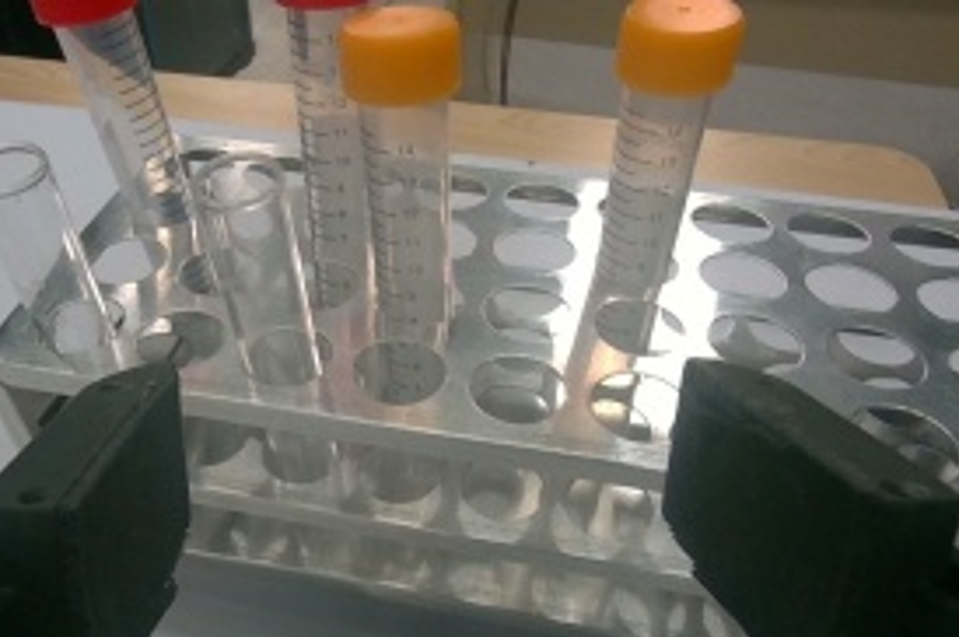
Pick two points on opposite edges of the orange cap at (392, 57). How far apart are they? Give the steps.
Physical size ≈ 2.0 cm
Edge pixels: (344, 57), (460, 57)
Apparent size = 460 - 344 = 116 px
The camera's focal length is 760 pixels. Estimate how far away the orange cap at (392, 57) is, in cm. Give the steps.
Depth = focal length × physical size / apparent size = 760 × 2.0 / 116 = 13.1 cm
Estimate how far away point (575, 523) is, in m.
0.15
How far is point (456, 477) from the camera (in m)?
0.16
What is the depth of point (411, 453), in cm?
14.4
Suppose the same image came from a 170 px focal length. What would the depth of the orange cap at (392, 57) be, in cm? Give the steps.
Depth = focal length × physical size / apparent size = 170 × 2.0 / 116 = 2.9 cm
